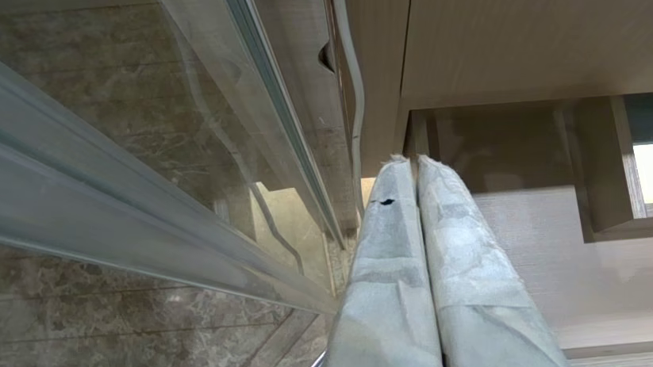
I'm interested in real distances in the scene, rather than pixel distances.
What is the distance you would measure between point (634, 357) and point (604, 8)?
0.402 m

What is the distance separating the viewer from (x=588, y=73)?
0.498 metres

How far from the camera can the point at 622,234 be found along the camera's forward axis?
699mm

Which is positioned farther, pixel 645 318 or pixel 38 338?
pixel 38 338

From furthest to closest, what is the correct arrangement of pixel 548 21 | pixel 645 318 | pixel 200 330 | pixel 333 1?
pixel 200 330 → pixel 645 318 → pixel 548 21 → pixel 333 1

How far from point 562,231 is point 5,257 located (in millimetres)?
965

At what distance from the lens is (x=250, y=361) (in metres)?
0.909

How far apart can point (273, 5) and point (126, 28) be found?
91.5 centimetres

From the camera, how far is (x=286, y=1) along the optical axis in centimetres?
29.1

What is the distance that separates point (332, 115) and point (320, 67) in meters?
0.085

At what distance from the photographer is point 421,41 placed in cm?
42.6

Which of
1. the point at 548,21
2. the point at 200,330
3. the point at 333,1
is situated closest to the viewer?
the point at 333,1

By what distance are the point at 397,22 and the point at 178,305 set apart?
72.0cm

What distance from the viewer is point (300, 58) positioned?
351 millimetres

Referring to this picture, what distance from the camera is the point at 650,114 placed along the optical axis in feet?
2.499

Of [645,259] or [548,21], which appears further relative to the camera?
[645,259]

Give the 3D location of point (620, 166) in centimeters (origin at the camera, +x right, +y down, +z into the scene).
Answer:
(36.4, -2.1, 61.0)

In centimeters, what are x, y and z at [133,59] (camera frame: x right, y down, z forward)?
(-38.6, -24.9, 107.9)

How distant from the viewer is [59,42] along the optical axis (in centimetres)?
110.5

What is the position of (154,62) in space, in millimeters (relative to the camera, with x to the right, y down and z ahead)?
(-344, -244, 1074)

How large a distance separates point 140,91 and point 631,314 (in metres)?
0.950

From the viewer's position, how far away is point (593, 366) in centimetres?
56.5

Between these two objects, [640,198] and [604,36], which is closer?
[604,36]
